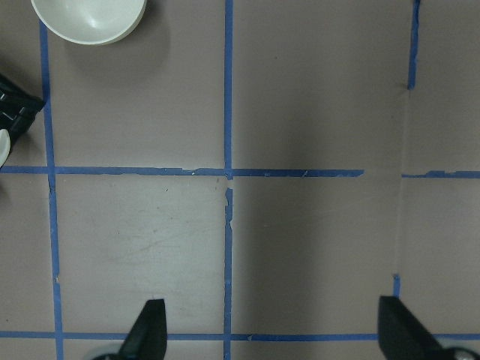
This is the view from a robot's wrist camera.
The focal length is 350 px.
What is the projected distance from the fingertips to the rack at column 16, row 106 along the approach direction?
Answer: It's 303 millimetres.
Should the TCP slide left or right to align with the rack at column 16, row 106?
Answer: Easy: left.
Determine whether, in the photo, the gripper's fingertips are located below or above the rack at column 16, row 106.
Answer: The gripper's fingertips appear below the rack at column 16, row 106 in the photo.
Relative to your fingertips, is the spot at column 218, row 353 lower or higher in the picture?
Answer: The spot at column 218, row 353 is lower in the picture.
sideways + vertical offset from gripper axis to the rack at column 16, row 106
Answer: Shift 305 millimetres left and 123 millimetres up.
